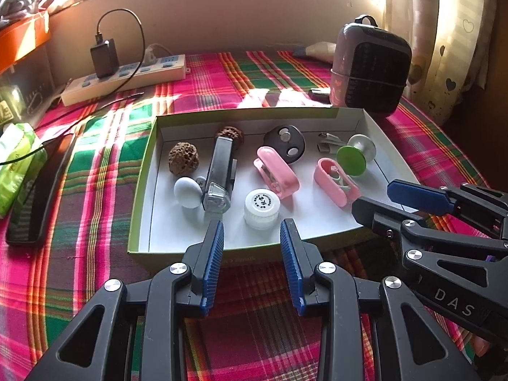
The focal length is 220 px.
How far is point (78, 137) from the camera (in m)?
0.239
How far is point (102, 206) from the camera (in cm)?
17.5
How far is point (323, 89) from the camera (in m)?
0.341
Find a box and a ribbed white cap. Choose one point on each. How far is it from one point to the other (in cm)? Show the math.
Box: pixel (145, 173), depth ~ 16.6 cm
Ribbed white cap: pixel (261, 209), depth ~ 16.0 cm
Gap in the image plane ~ 9.7 cm
Depth gap = 16.6 - 16.0 = 0.6 cm
Straight-line distance = sqrt(gap in the image plane**2 + depth gap**2) = sqrt(9.7**2 + 0.6**2) = 9.7 cm
